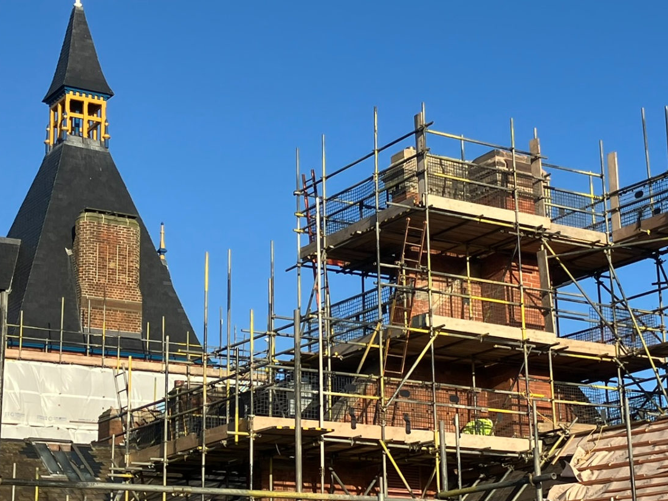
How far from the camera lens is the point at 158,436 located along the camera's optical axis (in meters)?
33.8

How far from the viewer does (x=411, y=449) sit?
3082 cm

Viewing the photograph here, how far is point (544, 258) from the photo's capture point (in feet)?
115

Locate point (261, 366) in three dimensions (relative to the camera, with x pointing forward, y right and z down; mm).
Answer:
(32263, -1695, 2710)

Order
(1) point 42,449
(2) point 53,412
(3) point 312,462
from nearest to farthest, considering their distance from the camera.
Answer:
(3) point 312,462 → (1) point 42,449 → (2) point 53,412

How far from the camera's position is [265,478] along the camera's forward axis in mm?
30919

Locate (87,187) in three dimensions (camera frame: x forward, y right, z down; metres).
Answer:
(58.65, -10.35, -2.65)

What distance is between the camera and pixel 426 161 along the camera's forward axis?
3342 centimetres

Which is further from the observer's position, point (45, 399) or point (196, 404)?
point (45, 399)

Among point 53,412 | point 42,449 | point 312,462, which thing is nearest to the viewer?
point 312,462

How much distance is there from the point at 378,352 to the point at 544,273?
18.2 feet

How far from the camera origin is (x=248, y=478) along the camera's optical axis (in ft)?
106

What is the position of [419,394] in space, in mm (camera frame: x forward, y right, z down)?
(32654, 2028, 3416)

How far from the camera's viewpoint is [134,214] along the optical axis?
5811 cm

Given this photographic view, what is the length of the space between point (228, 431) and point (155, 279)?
2902 centimetres

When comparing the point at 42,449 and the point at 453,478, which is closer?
the point at 453,478

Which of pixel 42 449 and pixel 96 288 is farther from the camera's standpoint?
pixel 96 288

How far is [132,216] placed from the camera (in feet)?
190

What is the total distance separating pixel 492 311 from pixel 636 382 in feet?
13.7

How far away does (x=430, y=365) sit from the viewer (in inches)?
1334

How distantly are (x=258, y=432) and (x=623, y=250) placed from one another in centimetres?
1257

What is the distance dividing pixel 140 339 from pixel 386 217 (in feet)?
76.2

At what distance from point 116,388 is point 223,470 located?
18.2 m
